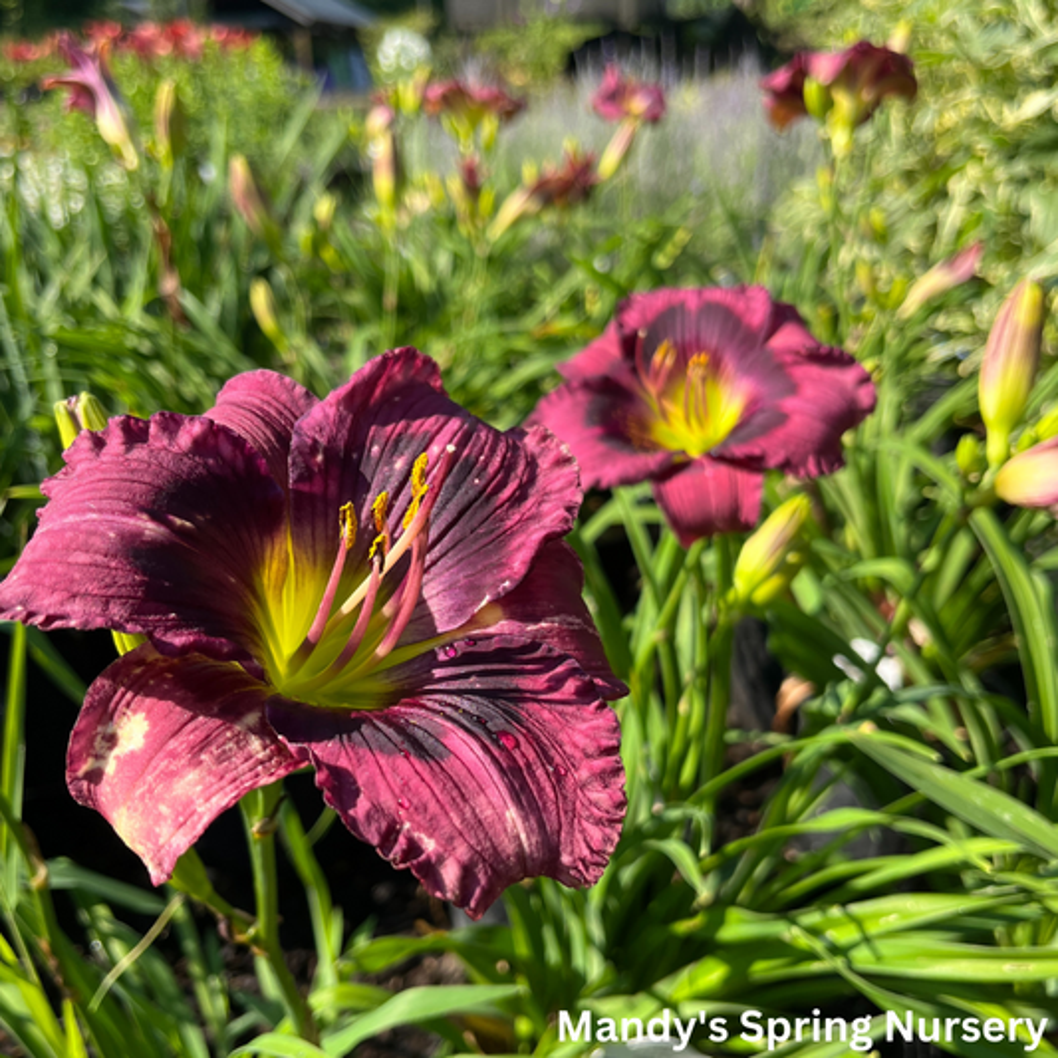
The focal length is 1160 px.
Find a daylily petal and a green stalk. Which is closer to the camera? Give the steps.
Daylily petal: at (475, 771), depth ≈ 26.9 cm
Green stalk: at (719, 665), depth ≈ 41.8 cm
Comparison: 26.9 < 41.8
Closer: daylily petal
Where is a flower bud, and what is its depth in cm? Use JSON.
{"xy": [1011, 366], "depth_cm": 38.1}
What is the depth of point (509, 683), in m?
0.290
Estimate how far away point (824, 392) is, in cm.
41.4
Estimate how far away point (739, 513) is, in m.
0.382
